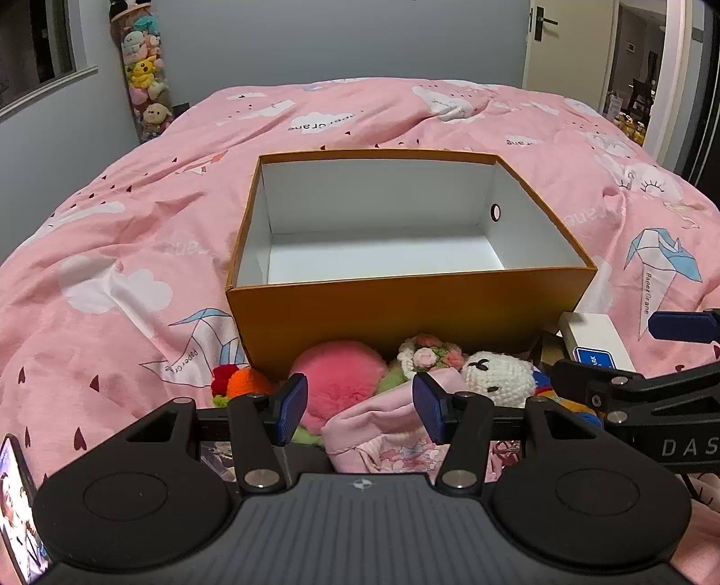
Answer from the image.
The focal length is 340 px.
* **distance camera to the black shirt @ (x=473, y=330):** Not in frame
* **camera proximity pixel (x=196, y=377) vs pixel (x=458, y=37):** Pixel (x=196, y=377)
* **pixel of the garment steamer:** Not in frame
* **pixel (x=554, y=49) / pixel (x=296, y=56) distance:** 1700 millimeters
